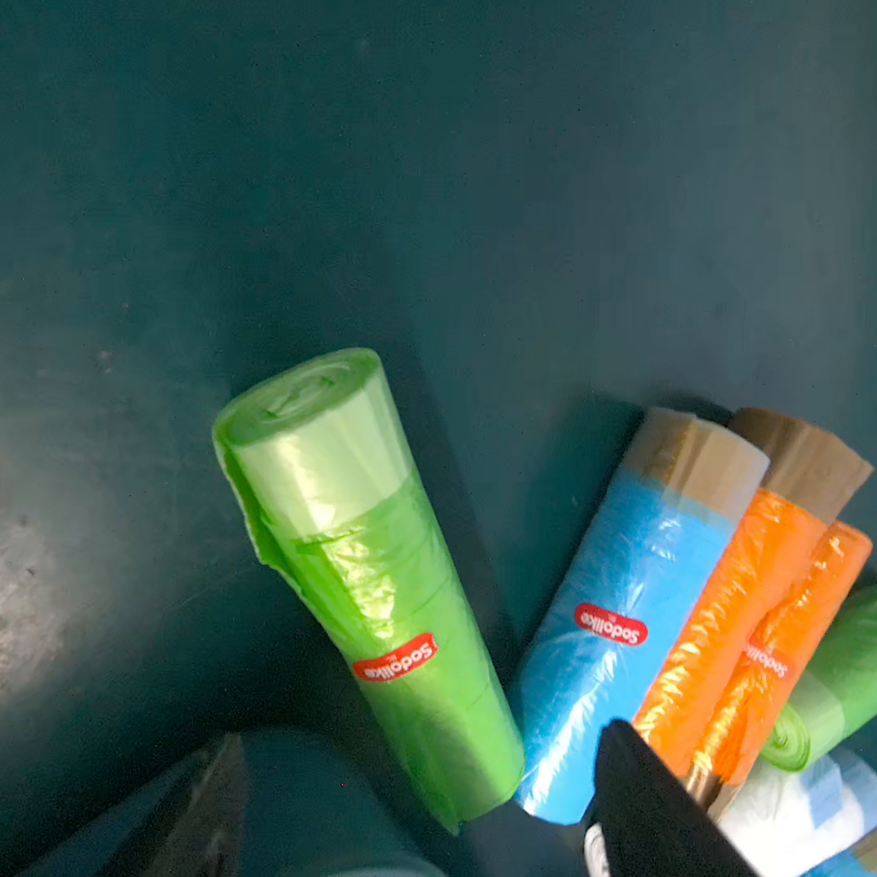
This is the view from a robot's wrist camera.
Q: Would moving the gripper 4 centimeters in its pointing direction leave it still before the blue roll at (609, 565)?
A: yes
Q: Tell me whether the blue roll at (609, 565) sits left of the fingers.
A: no
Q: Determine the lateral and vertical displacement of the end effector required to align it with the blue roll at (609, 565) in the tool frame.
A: 7.0 centimeters right, 3.7 centimeters down
